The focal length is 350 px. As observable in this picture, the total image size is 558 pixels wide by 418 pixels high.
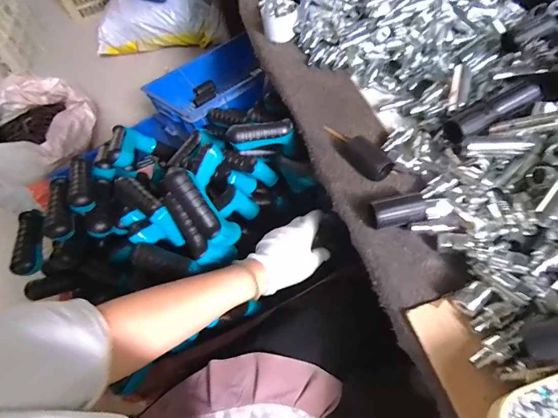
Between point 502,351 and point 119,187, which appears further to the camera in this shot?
point 119,187

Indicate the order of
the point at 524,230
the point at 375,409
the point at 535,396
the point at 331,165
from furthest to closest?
the point at 375,409 > the point at 331,165 > the point at 524,230 > the point at 535,396

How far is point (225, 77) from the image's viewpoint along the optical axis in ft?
3.49

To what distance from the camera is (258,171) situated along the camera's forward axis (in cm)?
63.8

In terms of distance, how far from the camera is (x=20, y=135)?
1352 millimetres

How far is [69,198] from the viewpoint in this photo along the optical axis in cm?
53.2

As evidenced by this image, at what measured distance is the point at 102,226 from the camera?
0.56 meters

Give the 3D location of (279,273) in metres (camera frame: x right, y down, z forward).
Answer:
(0.002, 0.087, 0.475)

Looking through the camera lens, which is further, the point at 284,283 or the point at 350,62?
the point at 350,62

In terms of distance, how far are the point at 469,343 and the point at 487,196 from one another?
0.538 ft

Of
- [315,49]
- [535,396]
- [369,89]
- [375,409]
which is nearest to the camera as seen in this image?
[535,396]

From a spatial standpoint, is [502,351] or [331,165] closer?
[502,351]

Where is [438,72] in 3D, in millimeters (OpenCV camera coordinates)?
(236, -201, 493)

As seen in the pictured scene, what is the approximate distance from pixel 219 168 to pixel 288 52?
24.6cm

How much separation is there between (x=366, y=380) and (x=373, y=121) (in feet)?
2.22

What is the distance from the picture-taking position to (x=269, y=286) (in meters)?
0.47

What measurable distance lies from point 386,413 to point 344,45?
811 mm

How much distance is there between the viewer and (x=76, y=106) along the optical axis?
1151 millimetres

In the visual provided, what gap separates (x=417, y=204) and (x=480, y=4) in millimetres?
371

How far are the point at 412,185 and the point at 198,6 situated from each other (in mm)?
1574

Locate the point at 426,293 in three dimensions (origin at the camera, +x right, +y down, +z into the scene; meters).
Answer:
(0.157, 0.089, 0.364)

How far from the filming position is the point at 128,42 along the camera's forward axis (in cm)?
167.0

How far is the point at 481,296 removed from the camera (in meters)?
0.33
